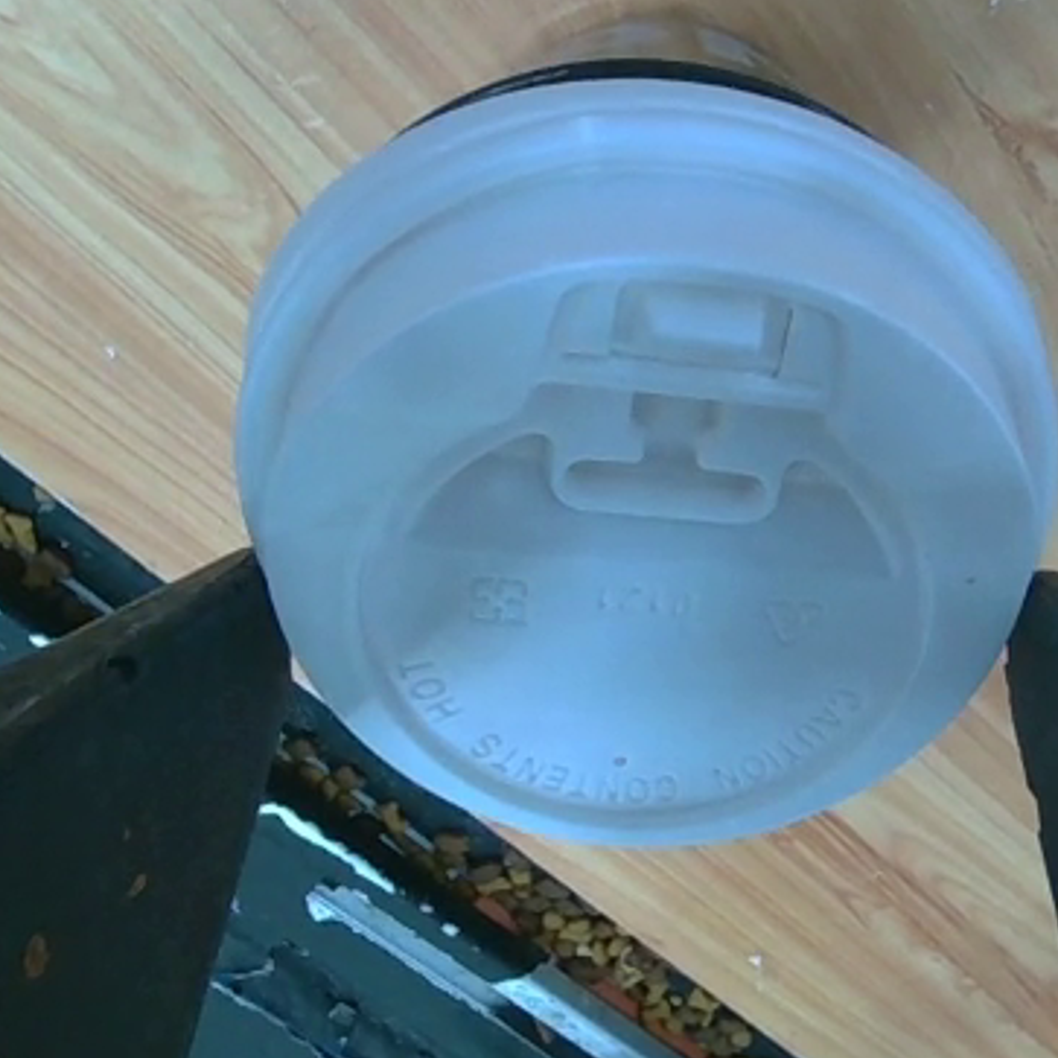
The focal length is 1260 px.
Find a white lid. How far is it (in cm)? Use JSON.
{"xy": [651, 409], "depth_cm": 10.6}
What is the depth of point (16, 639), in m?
0.290
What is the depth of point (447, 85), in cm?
22.7
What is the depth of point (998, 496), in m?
0.113
